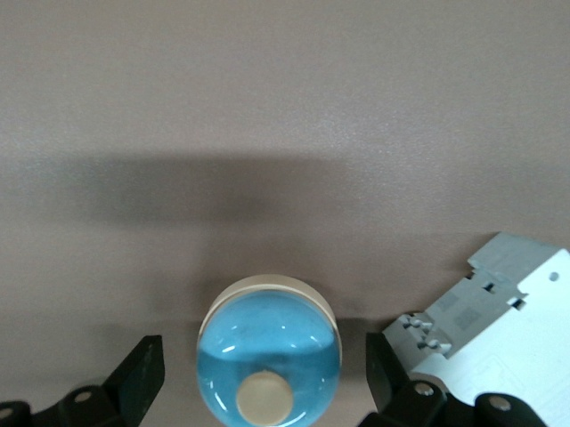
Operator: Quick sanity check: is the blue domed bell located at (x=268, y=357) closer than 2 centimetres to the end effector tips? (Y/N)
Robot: N
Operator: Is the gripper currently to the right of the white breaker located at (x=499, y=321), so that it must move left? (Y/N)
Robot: N
